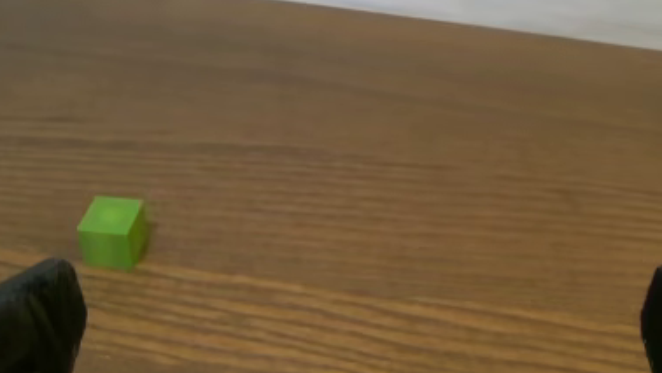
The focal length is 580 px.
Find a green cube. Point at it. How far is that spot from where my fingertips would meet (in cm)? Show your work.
Where the fingertips would meet: pixel (361, 294), depth ≈ 9.9 cm
Green cube: pixel (111, 226), depth ≈ 30.2 cm
Forward = object depth - fingertip depth = 30.2 - 9.9 = 20.3 cm
Right of the fingertips ≈ -13.2 cm
Down from the fingertips ≈ 2.7 cm
Distance = √(forward² + right² + down²) = √(20.3² + (-13.2)² + 2.7²) = 24.4 cm
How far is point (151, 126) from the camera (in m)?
0.417
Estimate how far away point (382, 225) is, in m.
0.355
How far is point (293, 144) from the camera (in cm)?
41.9
